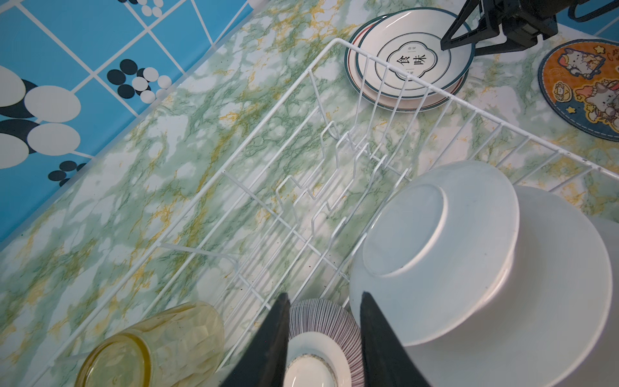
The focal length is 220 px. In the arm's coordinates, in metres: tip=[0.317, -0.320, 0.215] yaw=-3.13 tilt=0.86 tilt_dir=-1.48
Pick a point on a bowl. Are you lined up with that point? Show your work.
Bowl: at (322, 322)
Where the gripper would land if it went straight down: (335, 284)
Offset right in the picture ≈ -0.012 m
Offset up in the picture ≈ -0.029 m
Picture right, in the arm's axes = (cos(yaw), sin(yaw)) = (cos(-3.13), sin(-3.13)) = (-1.000, -0.012)
Picture up, in the arm's axes = (-sin(yaw), cos(yaw)) = (0.012, -1.000)
Move = offset right · picture right + offset up · picture up = -0.012 · (-1.000, -0.012) + (-0.029) · (0.012, -1.000) = (0.012, 0.029) m
New position = tip + move = (0.317, -0.320) + (0.012, 0.029) = (0.329, -0.291) m
Length of the move = √(0.012² + 0.029²) = 0.031 m
Lined up (within 0.02 m)? 0.031 ≥ 0.02, so no
